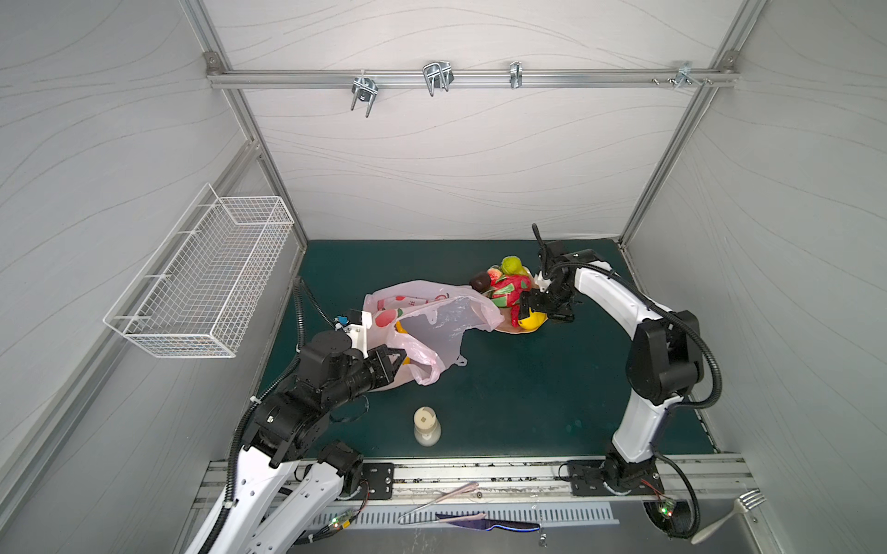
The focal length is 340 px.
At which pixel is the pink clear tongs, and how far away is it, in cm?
(456, 491), 73.3 cm
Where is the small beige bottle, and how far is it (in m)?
(428, 430), 0.737 m
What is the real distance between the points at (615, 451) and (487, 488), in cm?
28.3
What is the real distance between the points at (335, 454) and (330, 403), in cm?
22.7
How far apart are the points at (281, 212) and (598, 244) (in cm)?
106.7
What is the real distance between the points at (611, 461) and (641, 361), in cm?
28.1
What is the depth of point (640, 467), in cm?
64.8
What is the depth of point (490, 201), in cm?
118.6
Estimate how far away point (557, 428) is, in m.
0.831
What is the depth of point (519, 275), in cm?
104.4
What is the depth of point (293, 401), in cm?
47.1
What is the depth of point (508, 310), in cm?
102.9
